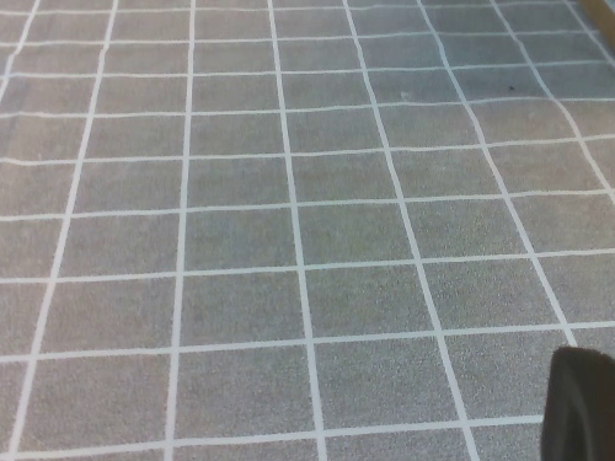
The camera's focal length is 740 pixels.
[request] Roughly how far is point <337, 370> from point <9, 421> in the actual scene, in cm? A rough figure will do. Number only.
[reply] 11
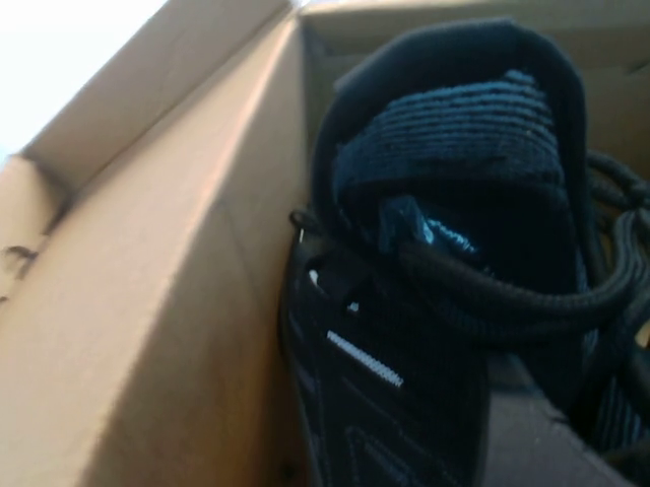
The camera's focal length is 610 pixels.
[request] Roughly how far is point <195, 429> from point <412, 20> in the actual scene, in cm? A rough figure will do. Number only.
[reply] 19
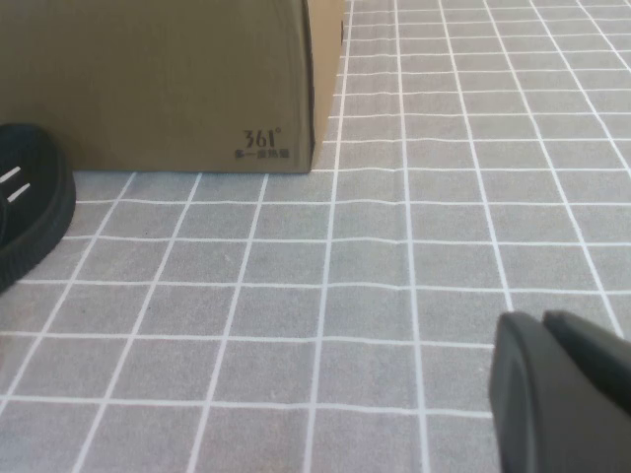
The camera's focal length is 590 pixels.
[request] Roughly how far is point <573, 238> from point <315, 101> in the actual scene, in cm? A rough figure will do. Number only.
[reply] 18
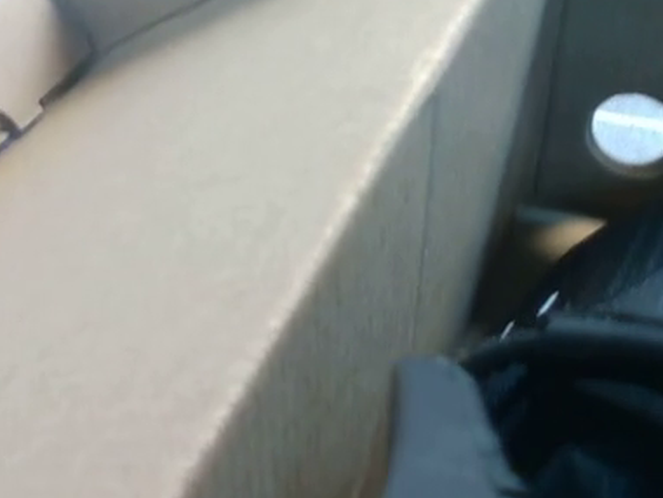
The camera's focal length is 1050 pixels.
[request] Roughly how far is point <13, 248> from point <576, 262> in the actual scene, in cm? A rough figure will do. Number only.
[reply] 14
